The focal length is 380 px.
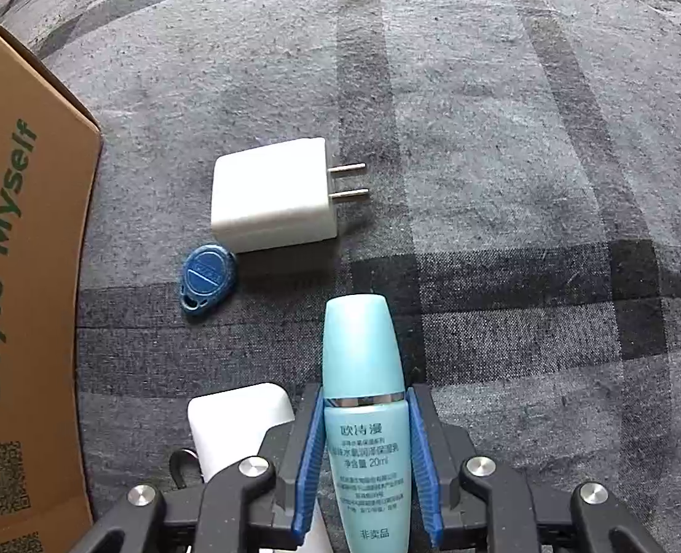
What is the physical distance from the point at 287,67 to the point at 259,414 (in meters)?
0.178

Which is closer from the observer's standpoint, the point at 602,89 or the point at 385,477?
the point at 385,477

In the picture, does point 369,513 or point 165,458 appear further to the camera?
point 165,458

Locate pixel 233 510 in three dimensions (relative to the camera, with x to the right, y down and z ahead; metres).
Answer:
(-0.022, 0.045, 0.062)

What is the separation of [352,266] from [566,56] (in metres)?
0.185

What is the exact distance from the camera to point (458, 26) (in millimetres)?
185

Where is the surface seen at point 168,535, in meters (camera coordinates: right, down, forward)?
(-0.038, 0.054, 0.061)

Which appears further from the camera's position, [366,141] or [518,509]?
[366,141]

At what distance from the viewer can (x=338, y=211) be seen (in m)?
0.165

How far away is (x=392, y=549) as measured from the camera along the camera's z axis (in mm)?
95

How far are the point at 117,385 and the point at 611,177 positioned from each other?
0.265 metres

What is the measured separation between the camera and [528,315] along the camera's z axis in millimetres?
141

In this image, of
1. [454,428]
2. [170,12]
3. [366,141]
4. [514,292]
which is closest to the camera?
[454,428]

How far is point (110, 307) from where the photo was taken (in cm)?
16.7

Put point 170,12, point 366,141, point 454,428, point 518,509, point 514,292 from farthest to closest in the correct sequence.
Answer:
point 170,12
point 366,141
point 514,292
point 454,428
point 518,509

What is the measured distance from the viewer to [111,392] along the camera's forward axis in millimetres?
157

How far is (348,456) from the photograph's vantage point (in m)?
0.100

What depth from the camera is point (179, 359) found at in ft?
0.519

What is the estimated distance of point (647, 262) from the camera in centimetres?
13.6

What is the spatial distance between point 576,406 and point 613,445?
0.028 meters

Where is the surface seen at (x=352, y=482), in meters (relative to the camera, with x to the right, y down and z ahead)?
(0.003, 0.060, 0.099)

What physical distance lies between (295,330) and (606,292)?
13.7 cm

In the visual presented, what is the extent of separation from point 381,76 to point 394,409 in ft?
0.532
